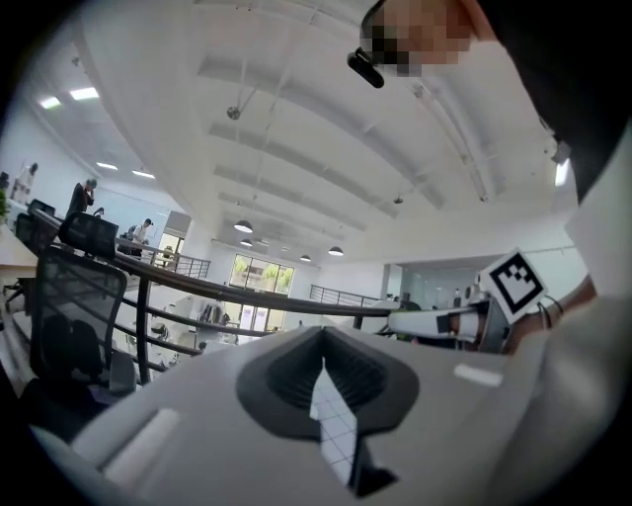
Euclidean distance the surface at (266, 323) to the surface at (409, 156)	745.3 cm.
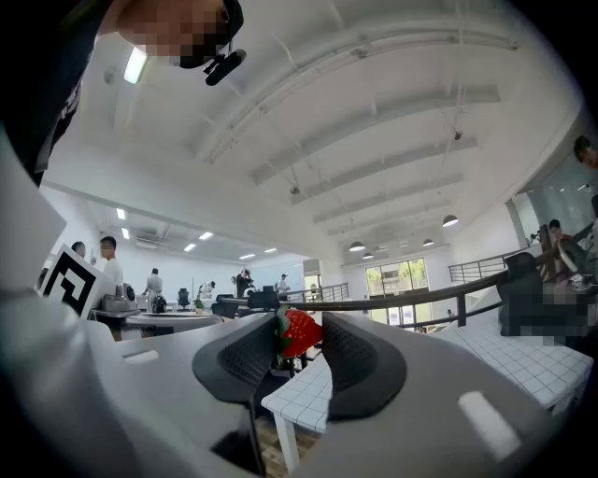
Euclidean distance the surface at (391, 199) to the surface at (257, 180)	402.1 cm.
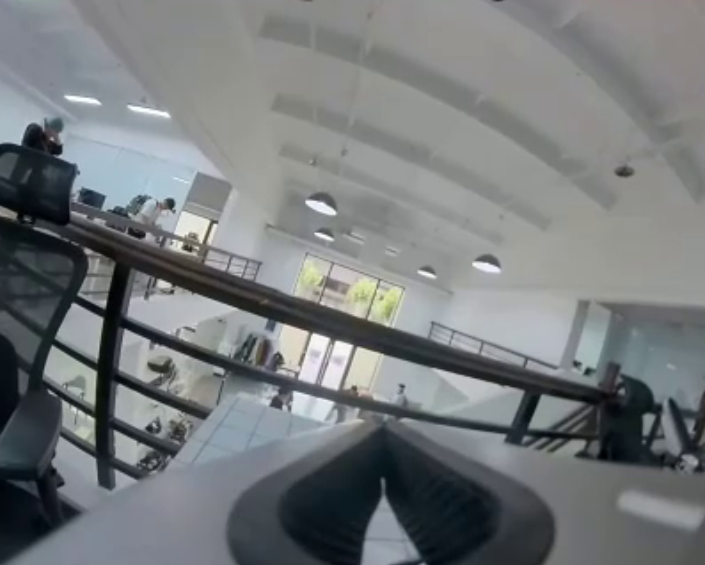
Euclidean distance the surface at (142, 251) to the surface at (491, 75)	333.8 cm.
